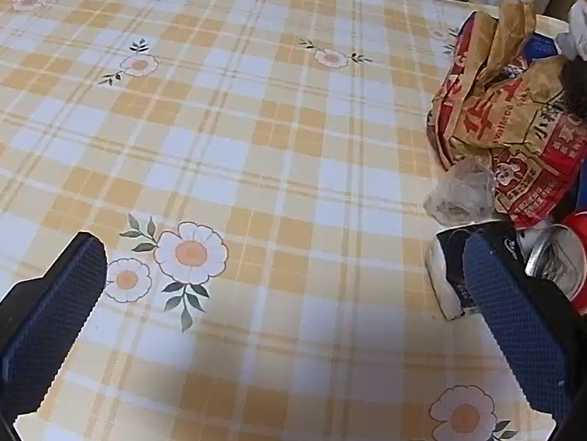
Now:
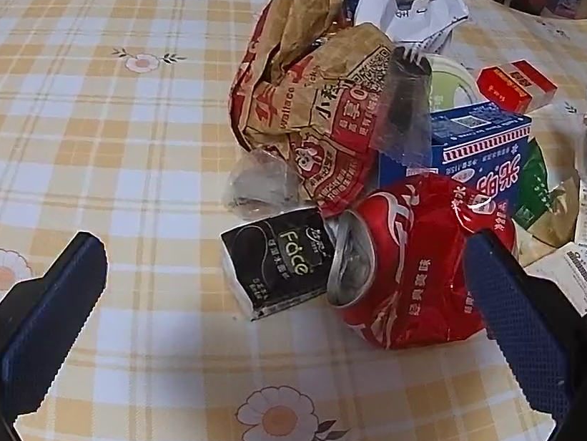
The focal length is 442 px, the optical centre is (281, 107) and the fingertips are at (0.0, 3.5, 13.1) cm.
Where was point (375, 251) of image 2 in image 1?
out of view
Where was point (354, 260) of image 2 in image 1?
[556, 271]
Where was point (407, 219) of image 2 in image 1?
out of view
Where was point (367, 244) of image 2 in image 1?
[579, 258]
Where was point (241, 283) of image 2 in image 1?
[450, 284]
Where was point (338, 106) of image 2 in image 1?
[555, 128]
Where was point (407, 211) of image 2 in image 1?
out of view
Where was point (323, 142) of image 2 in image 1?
[530, 160]
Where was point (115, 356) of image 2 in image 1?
[317, 347]
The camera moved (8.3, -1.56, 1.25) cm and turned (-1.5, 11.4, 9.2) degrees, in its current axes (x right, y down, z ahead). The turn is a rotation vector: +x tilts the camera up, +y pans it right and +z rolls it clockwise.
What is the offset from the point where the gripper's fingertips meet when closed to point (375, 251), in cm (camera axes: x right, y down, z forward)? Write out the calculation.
Same point in image 1: out of view, so can't triangulate
Estimated depth ≈ 18.9 cm
Right of the camera ≈ 4.3 cm
Down from the camera ≈ 6.5 cm
Offset = (right, down, depth) - fingertips = (4.3, 6.5, 18.9) - (0.0, 3.5, 13.1) = (4.3, 3.0, 5.8) cm
Between the fingers? no
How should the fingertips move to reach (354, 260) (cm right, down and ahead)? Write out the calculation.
Same point in image 1: (556, 271)
Lens distortion: too large to triangulate
Estimated depth ≈ 20.7 cm
Right of the camera ≈ 3.6 cm
Down from the camera ≈ 7.6 cm
Offset = (right, down, depth) - fingertips = (3.6, 7.6, 20.7) - (0.0, 3.5, 13.1) = (3.6, 4.1, 7.6) cm
Between the fingers? no
